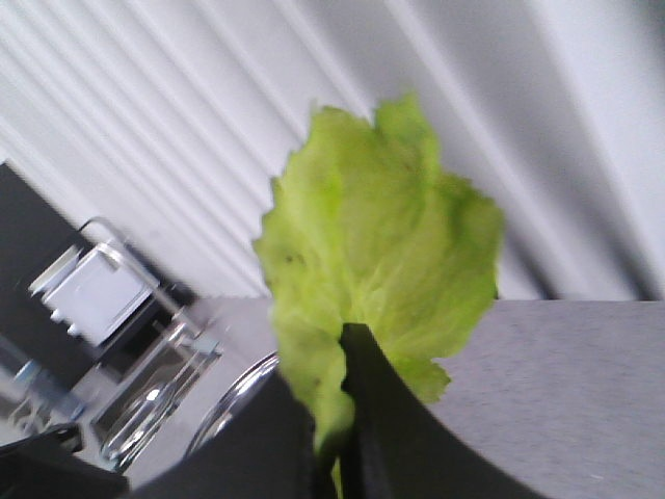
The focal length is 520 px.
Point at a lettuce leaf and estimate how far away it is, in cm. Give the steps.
Position in the image: (379, 239)
Endpoints: (272, 319), (478, 193)
Size in pixels = √((478 − 272)² + (319 − 193)²) = 241 px
Actual size ≈ 5.0 cm
Depth = focal length × actual size ÷ size in pixels = 520 × 5.0 ÷ 241 = 10.8 cm
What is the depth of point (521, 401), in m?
0.576
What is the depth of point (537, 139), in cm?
50.2
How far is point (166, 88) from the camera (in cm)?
90.1
